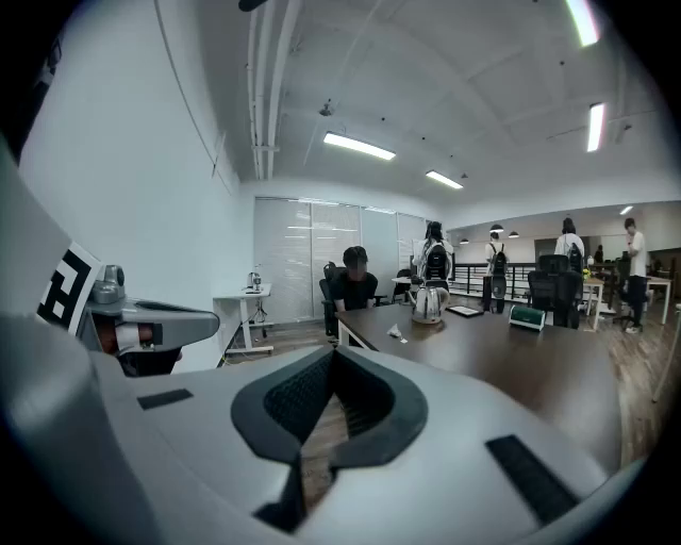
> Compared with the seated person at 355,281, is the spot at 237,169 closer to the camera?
no
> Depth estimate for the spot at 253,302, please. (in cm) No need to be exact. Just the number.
260
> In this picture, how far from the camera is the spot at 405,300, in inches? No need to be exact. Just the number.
130
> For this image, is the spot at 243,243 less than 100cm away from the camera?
no
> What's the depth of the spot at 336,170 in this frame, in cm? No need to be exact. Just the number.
314
